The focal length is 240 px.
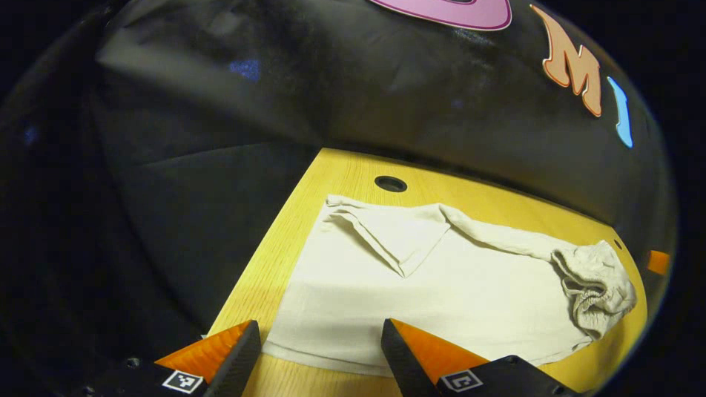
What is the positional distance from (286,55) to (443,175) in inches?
15.81

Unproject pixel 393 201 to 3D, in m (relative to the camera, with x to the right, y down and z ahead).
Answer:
(0.060, 0.004, 0.346)

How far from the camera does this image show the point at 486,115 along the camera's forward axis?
0.38 metres

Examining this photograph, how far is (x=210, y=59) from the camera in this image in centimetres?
29.9

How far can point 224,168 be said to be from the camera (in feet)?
1.40

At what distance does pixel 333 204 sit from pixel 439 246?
0.14 meters

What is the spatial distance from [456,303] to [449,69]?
400mm

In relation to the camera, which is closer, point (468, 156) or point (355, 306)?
point (355, 306)

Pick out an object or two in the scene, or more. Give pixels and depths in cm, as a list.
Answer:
- turned-back cuff [397, 233]: 25.1 cm

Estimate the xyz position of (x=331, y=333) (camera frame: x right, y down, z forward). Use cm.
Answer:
(-1.2, 11.1, 14.6)

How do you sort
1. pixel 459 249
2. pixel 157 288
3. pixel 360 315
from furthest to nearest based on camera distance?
pixel 157 288, pixel 459 249, pixel 360 315

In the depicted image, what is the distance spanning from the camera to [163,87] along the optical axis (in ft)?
0.90

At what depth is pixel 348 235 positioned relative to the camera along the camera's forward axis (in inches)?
9.98

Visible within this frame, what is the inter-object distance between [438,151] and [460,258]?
286 mm

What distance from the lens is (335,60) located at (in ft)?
1.15

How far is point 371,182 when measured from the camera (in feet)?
1.30

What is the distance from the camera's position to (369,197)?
1.141 feet
